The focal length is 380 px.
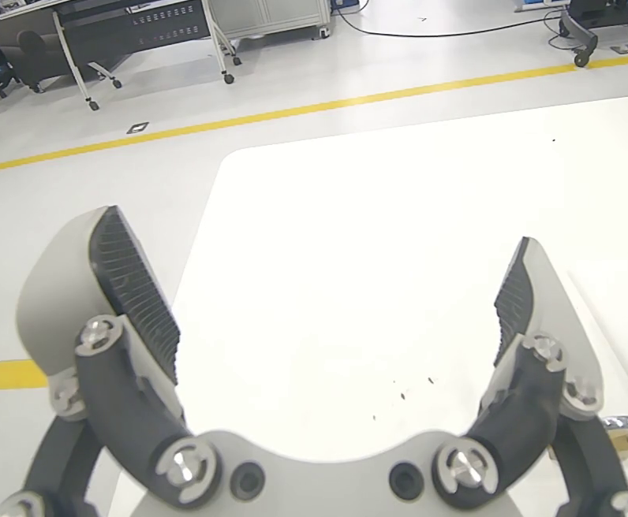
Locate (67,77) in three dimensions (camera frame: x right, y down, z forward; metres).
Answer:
(-2.243, -1.630, 3.298)

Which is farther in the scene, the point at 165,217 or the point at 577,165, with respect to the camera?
the point at 165,217

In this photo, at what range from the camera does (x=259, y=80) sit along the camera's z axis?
2.48 meters

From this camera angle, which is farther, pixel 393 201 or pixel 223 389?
pixel 393 201

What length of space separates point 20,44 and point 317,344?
13.101ft

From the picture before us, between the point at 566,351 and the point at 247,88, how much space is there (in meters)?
2.65

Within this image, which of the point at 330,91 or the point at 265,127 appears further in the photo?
the point at 330,91

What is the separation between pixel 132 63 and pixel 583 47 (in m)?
3.41

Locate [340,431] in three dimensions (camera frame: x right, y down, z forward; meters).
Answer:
(0.019, 0.120, 0.272)

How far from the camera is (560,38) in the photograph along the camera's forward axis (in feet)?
7.22

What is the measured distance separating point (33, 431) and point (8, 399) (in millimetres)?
176

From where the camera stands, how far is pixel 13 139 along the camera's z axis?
2580 millimetres

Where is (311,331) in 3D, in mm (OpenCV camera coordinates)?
(-2, 61, 326)

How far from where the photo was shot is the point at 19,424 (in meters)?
1.14

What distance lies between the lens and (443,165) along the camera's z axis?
423mm

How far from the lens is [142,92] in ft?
8.81

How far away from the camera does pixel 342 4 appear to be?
3442 mm

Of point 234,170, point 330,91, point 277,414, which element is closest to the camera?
point 277,414

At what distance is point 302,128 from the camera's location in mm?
1983

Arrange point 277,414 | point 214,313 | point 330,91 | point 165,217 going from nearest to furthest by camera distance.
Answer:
1. point 277,414
2. point 214,313
3. point 165,217
4. point 330,91

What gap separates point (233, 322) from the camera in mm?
349

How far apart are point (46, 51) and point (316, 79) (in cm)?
235.5

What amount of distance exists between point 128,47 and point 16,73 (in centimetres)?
142.8
